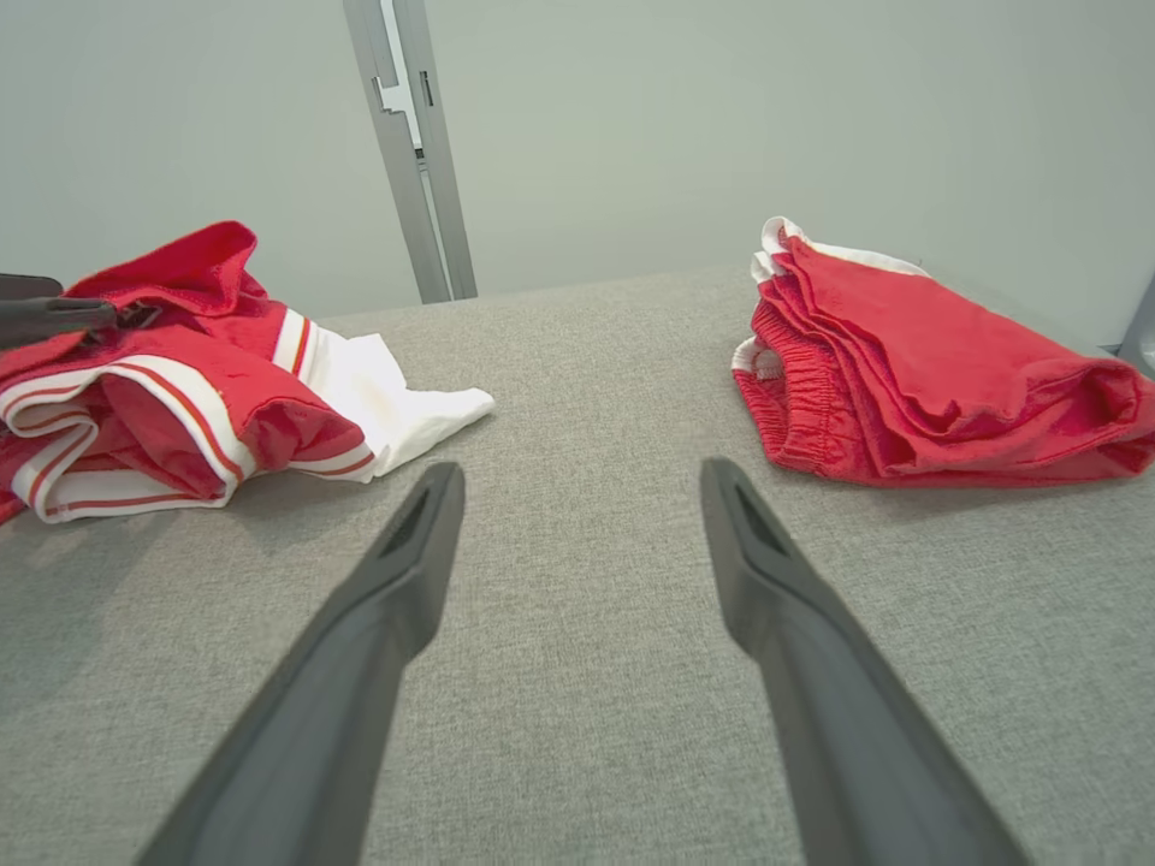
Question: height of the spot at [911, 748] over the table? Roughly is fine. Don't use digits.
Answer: Thirteen centimetres.

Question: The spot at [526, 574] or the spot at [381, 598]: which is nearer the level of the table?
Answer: The spot at [526, 574].

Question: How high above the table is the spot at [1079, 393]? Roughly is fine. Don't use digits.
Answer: Four centimetres.

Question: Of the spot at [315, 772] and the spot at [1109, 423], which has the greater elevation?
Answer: The spot at [315, 772].

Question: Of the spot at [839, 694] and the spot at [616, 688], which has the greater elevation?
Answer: The spot at [839, 694].

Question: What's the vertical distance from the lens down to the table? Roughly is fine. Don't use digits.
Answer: Twenty centimetres.

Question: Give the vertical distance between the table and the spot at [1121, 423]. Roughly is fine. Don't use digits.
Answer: Four centimetres.

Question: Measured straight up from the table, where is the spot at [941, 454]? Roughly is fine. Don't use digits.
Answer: Four centimetres.

